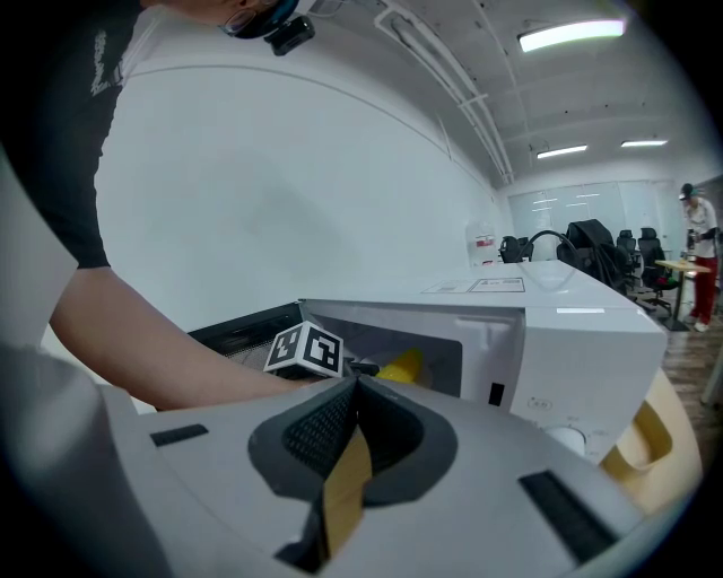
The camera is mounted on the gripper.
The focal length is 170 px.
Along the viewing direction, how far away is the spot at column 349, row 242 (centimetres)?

68.3 centimetres

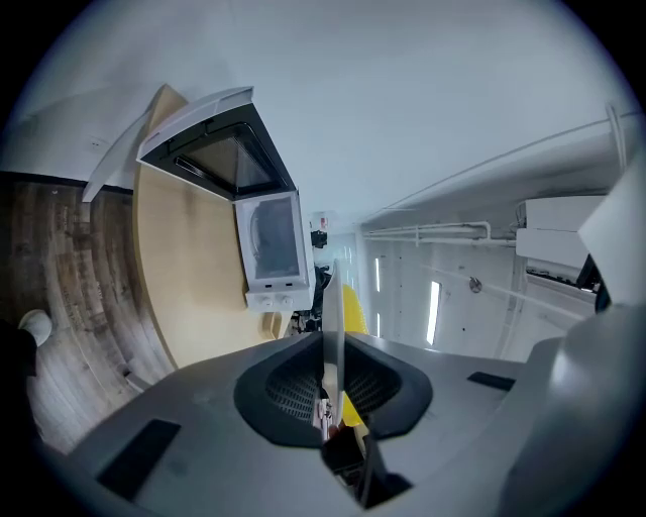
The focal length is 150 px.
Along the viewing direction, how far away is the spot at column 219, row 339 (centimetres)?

33.2 centimetres

